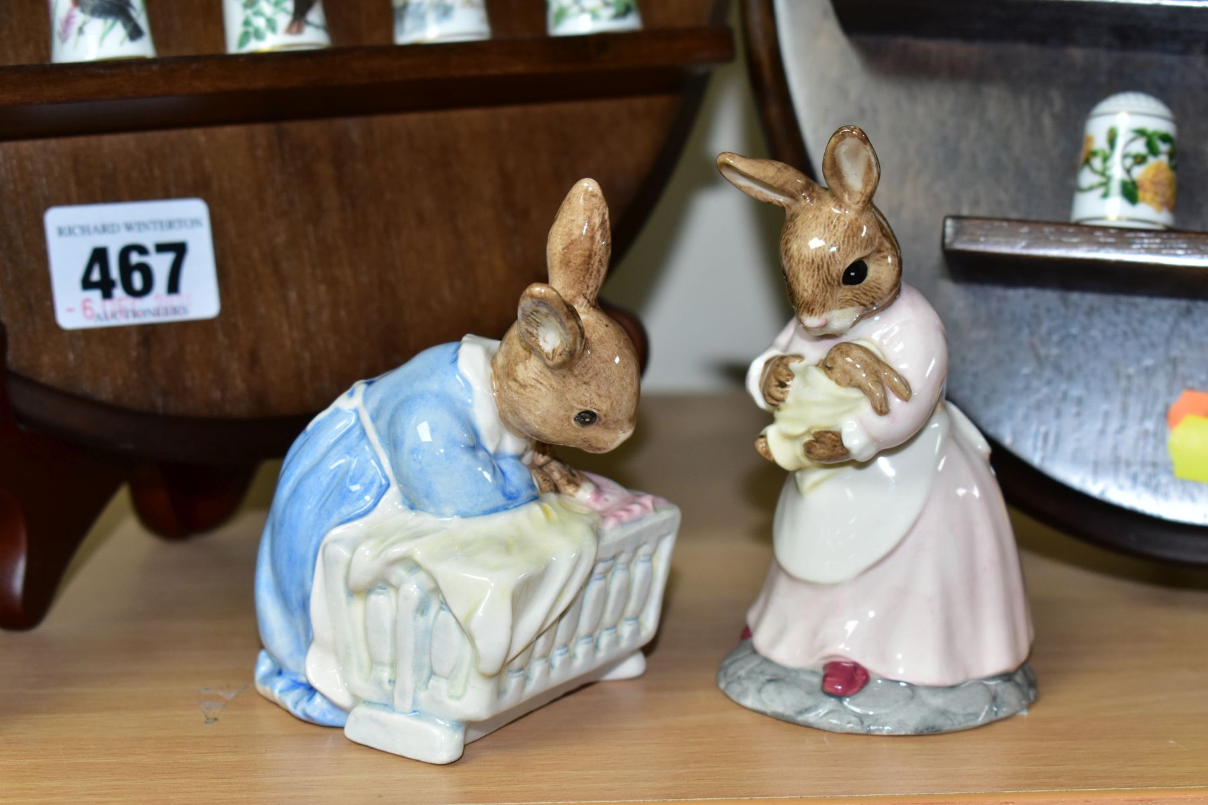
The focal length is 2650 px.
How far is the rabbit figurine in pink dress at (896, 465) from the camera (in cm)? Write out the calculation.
Endpoints: (855, 126), (851, 733)
True span ≈ 11.9 cm
Span in the image = √((855 - 851)² + (733 - 126)²) = 607 px
Distance = focal length · true span / span in the image = 2650 · 11.9 / 607 = 52.0 cm
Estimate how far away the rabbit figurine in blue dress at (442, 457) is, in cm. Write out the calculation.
Endpoints: (577, 182), (577, 687)
True span ≈ 9.8 cm
Span in the image = 687 - 182 = 505 px
Distance = focal length · true span / span in the image = 2650 · 9.8 / 505 = 51.4 cm
